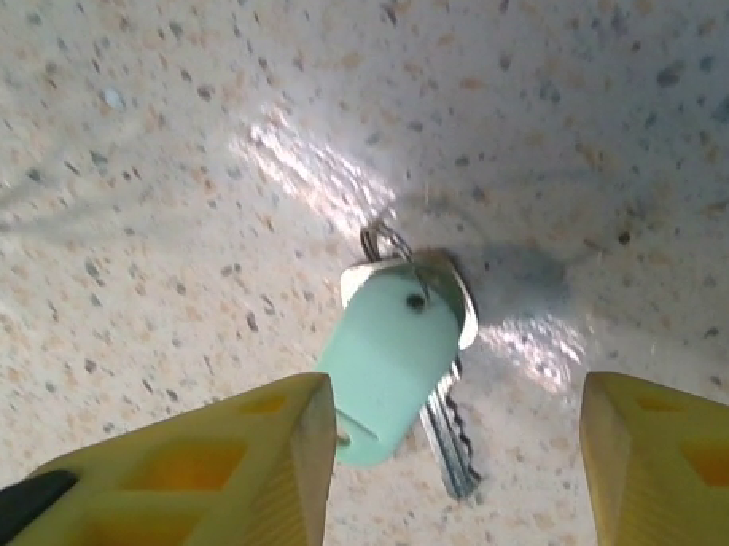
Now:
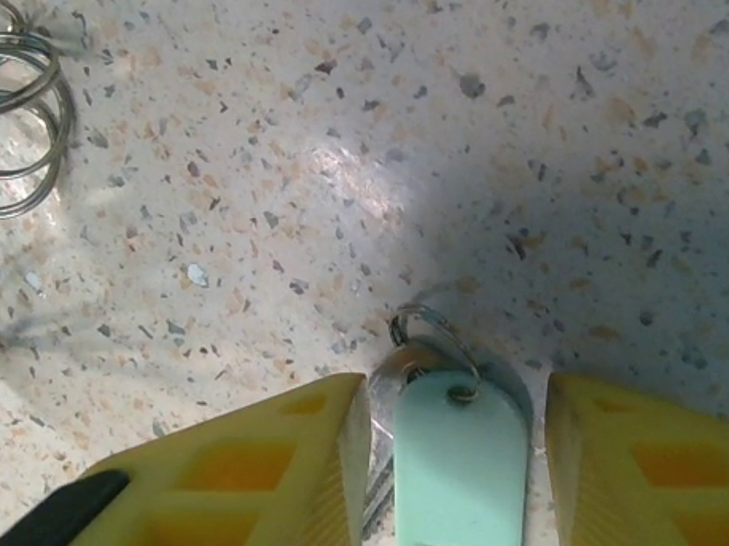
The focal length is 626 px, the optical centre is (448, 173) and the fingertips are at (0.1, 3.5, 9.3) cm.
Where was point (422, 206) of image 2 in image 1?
out of view
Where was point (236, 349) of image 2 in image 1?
[155, 167]
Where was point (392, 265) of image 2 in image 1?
[287, 53]
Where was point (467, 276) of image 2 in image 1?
[351, 52]
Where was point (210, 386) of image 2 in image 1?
[135, 211]
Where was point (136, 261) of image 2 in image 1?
[57, 97]
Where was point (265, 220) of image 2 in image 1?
[170, 32]
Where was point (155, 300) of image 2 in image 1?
[78, 133]
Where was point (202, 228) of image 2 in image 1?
[115, 50]
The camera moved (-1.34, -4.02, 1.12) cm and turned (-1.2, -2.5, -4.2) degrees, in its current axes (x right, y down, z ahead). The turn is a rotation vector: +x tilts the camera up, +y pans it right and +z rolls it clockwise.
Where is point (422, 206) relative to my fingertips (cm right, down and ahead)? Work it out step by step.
Same point in image 1: out of view, so can't triangulate
Depth by eye ≈ 9.6 cm
Right of the camera = (x − centre x) × depth / focal length = (422 − 448) × 9.6 / 626 = -0.4 cm
Down from the camera = (y − centre y) × depth / focal length = (206 − 173) × 9.6 / 626 = 0.5 cm
Offset = (right, down, depth) − fingertips = (-0.4, 0.5, 9.6) − (0.1, 3.5, 9.3) = (-0.5, -3.0, 0.3) cm
If I closed now, would that point be between the fingertips? no
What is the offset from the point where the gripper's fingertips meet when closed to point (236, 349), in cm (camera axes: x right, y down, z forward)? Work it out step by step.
Same point in image 1: (155, 167)
Lens distortion: small
With the camera's turn undone = (155, 167) rotated by (1.2, 2.5, 4.2) degrees = (189, 134)
Shift in y = 134 − 349 = -215 px
Pixels from centre = 134 − 173 = -39 px
Depth = (focal length × move down − pixels from centre × move ahead) / shift = (626 × (-4.02) − (-39) × 1.12) / (-215) = (-2516.52 − (-43.68)) / (-215) = -2472.84 / (-215) = 11.5 cm
Right of the camera = (x − centre x) × depth / focal length = (236 − 448) × 11.5 / 626 = -3.9 cm
Down from the camera = (y − centre y) × depth / focal length = (349 − 173) × 11.5 / 626 = 3.2 cm
Offset = (right, down, depth) − fingertips = (-3.9, 3.2, 11.5) − (0.1, 3.5, 9.3) = (-4.0, -0.3, 2.2) cm
If I closed now, would that point be between the fingertips? no
